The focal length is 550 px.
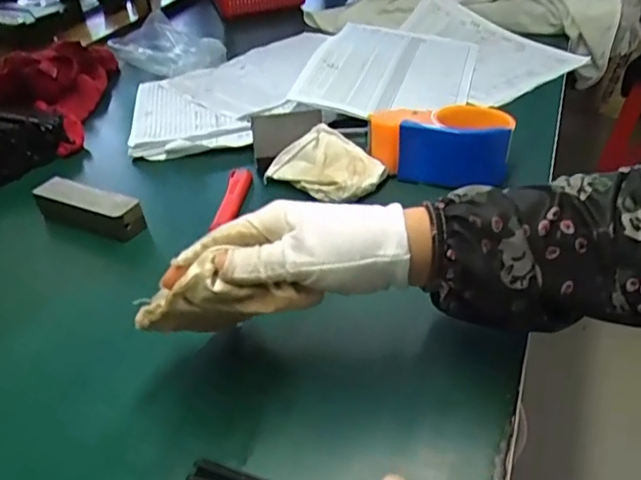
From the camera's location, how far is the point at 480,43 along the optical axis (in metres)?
0.875

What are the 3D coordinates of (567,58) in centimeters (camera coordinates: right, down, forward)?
(36.2, -26.6, 80.2)

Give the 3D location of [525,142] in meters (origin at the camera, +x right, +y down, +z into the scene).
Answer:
(0.303, -0.144, 0.809)

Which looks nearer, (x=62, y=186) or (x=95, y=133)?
(x=62, y=186)

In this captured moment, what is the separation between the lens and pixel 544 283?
12.32 inches

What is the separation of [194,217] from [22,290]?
228mm

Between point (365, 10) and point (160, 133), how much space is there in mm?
453

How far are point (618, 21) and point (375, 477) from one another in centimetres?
79.3

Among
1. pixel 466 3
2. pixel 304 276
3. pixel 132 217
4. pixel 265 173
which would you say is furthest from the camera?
pixel 466 3

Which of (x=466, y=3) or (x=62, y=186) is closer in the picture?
(x=62, y=186)

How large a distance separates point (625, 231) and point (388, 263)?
132mm

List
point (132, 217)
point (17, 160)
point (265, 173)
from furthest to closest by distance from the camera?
point (17, 160) > point (265, 173) > point (132, 217)

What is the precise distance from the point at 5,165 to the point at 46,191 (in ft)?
0.402

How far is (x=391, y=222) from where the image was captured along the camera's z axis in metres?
0.311

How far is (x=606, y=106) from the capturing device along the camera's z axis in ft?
8.075

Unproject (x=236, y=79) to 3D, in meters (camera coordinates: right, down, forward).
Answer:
(-0.122, -0.233, 0.794)

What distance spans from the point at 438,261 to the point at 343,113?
378 millimetres

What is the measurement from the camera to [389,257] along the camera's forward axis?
30.1cm

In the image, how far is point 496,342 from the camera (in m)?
0.369

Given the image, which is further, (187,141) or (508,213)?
(187,141)

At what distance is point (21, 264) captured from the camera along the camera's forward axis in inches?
26.60

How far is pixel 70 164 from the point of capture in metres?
0.690

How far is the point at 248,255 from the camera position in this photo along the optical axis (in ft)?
1.004
